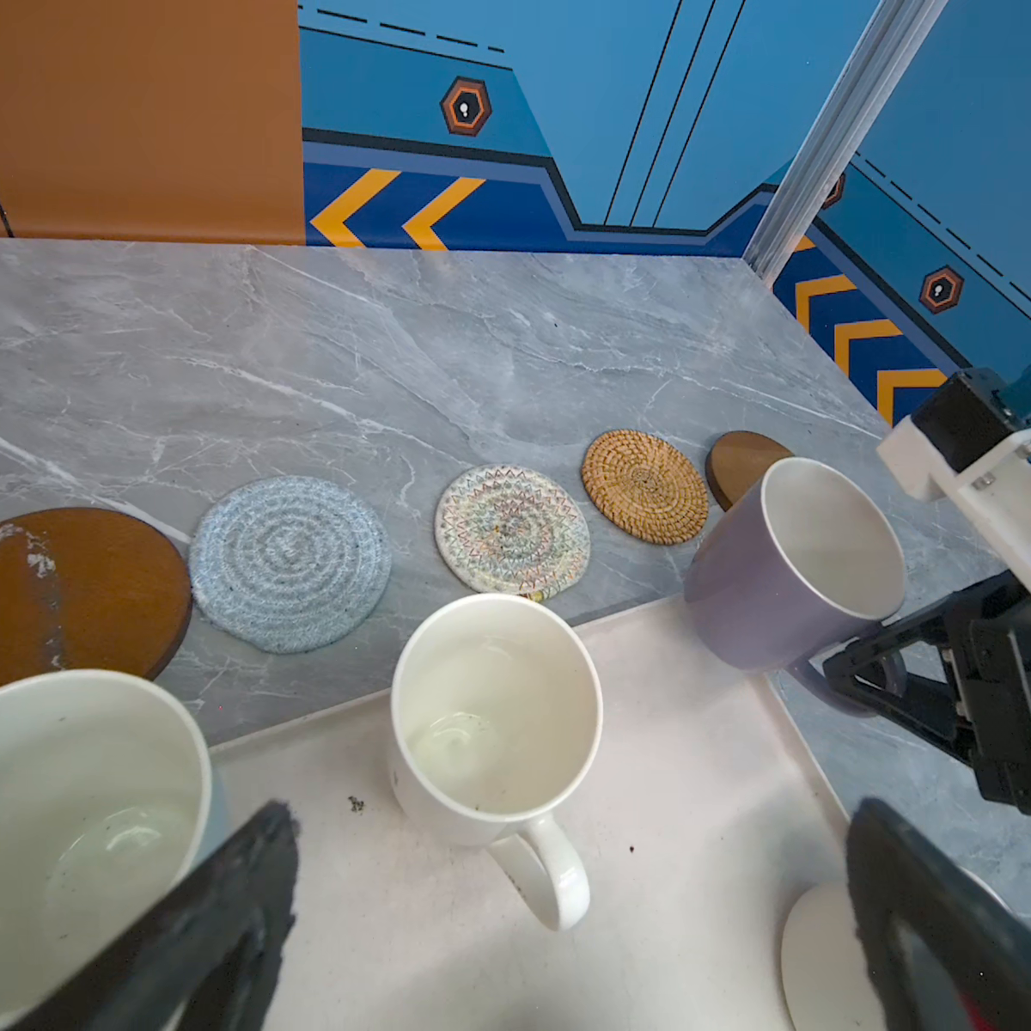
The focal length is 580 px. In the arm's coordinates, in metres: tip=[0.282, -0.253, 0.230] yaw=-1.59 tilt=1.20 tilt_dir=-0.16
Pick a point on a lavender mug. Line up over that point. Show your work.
Lavender mug: at (793, 613)
Going straight down, the gripper lands at: (402, 963)
Gap right in the picture: about 0.146 m
Gap up in the picture: about 0.119 m
Picture right, in the arm's axes = (cos(yaw), sin(yaw)) = (cos(-1.59), sin(-1.59)) = (-0.019, -1.000)
Picture up, in the arm's axes = (-sin(yaw), cos(yaw)) = (1.000, -0.019)
Move = gap right * picture right + gap up * picture up = 0.146 * (-0.019, -1.000) + 0.119 * (1.000, -0.019) = (0.116, -0.148) m
Goal = tip + move = (0.282, -0.253) + (0.116, -0.148) = (0.398, -0.401) m
Distance to move = sqrt(0.116^2 + (-0.148)^2) = 0.188 m
Lined up to begin with (within 0.02 m)? 0.188 >= 0.02, so no
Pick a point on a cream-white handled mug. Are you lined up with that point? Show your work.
Cream-white handled mug: at (495, 692)
Going straight down, the gripper lands at: (402, 963)
Gap right in the picture: about 0.021 m
Gap up in the picture: about 0.097 m
Picture right, in the arm's axes = (cos(yaw), sin(yaw)) = (cos(-1.59), sin(-1.59)) = (-0.019, -1.000)
Picture up, in the arm's axes = (-sin(yaw), cos(yaw)) = (1.000, -0.019)
Move = gap right * picture right + gap up * picture up = 0.021 * (-0.019, -1.000) + 0.097 * (1.000, -0.019) = (0.097, -0.023) m
Goal = tip + move = (0.282, -0.253) + (0.097, -0.023) = (0.379, -0.276) m
Distance to move = sqrt(0.097^2 + (-0.023)^2) = 0.100 m
Lined up (within 0.02 m)? 0.100 >= 0.02, so no
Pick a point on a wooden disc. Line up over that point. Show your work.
Wooden disc: at (59, 588)
Going straight down, the gripper lands at: (402, 963)
Gap right in the picture: about -0.188 m
Gap up in the picture: about 0.132 m
Picture right, in the arm's axes = (cos(yaw), sin(yaw)) = (cos(-1.59), sin(-1.59)) = (-0.019, -1.000)
Picture up, in the arm's axes = (-sin(yaw), cos(yaw)) = (1.000, -0.019)
Move = gap right * picture right + gap up * picture up = -0.188 * (-0.019, -1.000) + 0.132 * (1.000, -0.019) = (0.136, 0.185) m
Goal = tip + move = (0.282, -0.253) + (0.136, 0.185) = (0.418, -0.068) m
Distance to move = sqrt(0.136^2 + 0.185^2) = 0.230 m
Lined up to begin with (within 0.02 m)? 0.230 >= 0.02, so no
